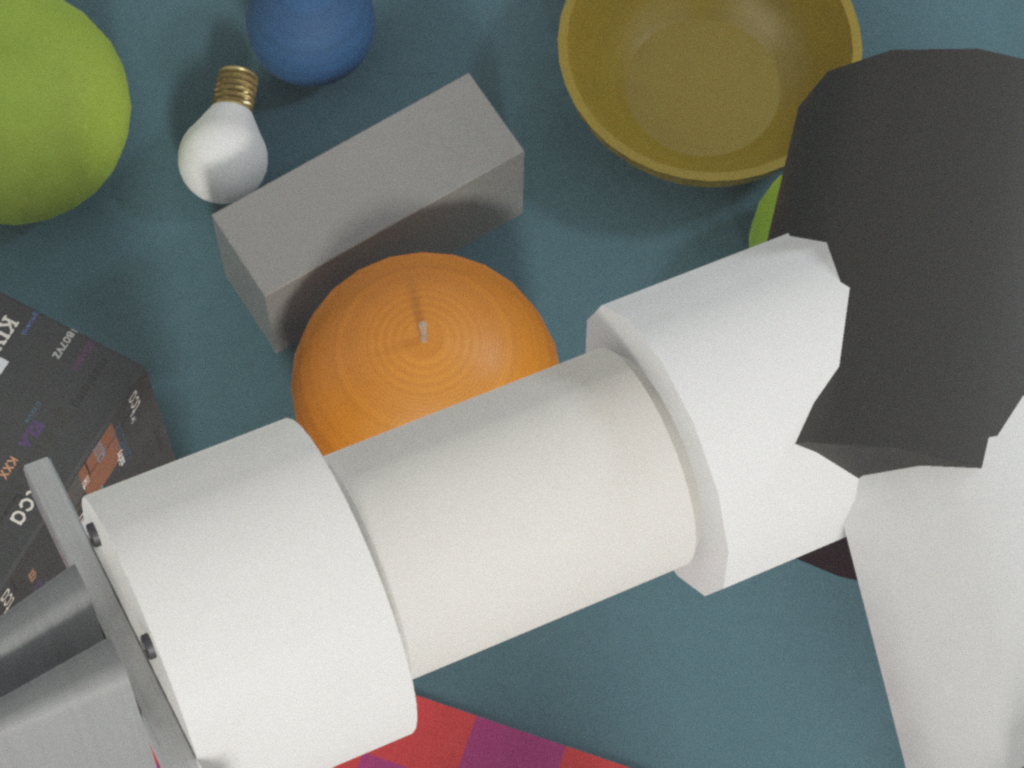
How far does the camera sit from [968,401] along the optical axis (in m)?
0.490

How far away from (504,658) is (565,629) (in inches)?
0.83

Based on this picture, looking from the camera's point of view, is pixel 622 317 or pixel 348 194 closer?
pixel 622 317

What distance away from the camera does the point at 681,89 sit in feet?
2.803

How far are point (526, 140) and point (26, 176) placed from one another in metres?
0.168

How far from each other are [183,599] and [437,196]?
0.344 m

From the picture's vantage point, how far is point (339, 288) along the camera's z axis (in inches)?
30.15

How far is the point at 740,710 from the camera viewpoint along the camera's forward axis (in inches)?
30.66

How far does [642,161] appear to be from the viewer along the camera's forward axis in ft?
2.664

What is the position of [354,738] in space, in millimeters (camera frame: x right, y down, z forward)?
(-30, 67, 485)

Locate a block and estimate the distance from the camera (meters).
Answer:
(371, 205), 0.791 meters

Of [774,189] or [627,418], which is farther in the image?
[774,189]

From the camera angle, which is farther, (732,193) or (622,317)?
(732,193)

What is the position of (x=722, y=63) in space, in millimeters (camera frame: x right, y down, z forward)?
(71, -108, 858)

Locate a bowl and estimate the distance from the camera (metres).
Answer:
(701, 79), 0.856 metres

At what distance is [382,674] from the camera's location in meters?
0.476

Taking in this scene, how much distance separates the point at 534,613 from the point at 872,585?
6.6cm

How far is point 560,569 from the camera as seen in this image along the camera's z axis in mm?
495

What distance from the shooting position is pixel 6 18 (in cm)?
78.9
